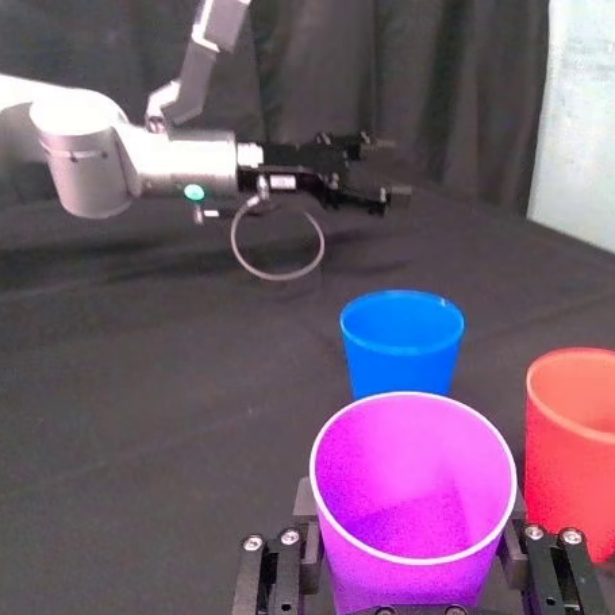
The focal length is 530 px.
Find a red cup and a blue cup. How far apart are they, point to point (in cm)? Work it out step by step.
Red cup: at (606, 412), depth ~ 25.6 cm
Blue cup: at (402, 334), depth ~ 31.4 cm
Difference in the image plane ~ 10.3 cm
Depth difference = 31.4 - 25.6 = 5.8 cm
Total distance = sqrt(difference in the image plane**2 + depth difference**2) = sqrt(10.3**2 + 5.8**2) = 11.8 cm
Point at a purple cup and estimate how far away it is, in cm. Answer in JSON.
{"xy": [414, 480], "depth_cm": 18.4}
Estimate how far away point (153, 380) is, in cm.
37.1
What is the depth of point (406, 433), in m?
0.177
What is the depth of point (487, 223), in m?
0.660
